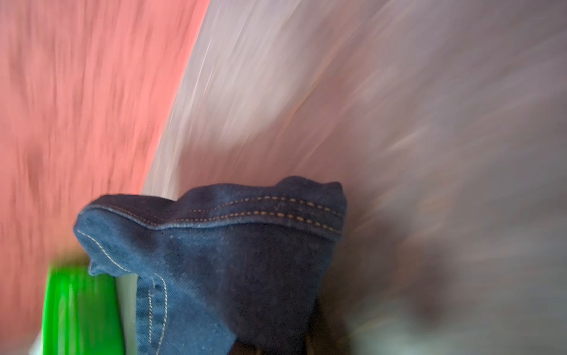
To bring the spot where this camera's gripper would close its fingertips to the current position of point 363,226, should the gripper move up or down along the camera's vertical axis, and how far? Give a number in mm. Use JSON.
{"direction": "up", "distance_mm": 25}

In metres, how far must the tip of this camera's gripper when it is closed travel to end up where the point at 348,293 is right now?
0.040

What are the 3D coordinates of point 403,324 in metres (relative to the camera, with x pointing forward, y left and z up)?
(0.088, -0.055, -0.063)

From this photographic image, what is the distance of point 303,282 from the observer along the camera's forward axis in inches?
2.91

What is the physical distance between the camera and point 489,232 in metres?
0.073

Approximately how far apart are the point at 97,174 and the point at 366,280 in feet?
1.311

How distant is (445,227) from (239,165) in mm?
139

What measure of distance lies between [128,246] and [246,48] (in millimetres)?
163

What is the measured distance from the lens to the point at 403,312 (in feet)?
0.290

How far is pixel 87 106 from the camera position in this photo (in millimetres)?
248

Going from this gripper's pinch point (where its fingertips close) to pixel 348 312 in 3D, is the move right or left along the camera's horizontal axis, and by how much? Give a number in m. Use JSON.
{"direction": "right", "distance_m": 0.037}

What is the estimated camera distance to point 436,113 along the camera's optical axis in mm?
85

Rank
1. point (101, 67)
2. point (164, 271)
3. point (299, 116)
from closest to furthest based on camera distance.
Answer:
point (164, 271) → point (299, 116) → point (101, 67)

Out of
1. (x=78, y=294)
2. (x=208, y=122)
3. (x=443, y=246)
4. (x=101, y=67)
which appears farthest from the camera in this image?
(x=78, y=294)

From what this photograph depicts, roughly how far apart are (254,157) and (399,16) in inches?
4.56

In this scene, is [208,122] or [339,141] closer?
[339,141]

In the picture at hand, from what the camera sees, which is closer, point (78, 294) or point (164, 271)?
point (164, 271)

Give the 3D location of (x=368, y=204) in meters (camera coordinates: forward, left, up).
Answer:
(0.100, -0.045, -0.015)

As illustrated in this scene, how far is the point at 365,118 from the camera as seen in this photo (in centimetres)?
10.4

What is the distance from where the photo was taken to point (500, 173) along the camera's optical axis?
0.235 ft

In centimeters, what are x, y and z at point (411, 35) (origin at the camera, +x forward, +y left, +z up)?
(9.2, -6.1, 5.9)

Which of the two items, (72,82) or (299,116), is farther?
(72,82)

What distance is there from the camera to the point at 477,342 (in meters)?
0.073

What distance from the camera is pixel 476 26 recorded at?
3.05 inches

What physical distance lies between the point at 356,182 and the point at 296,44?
0.318 feet

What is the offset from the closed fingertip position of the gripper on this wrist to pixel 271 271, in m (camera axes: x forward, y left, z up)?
(-0.020, 0.002, 0.016)

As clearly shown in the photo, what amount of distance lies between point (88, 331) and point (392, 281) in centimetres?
50.7
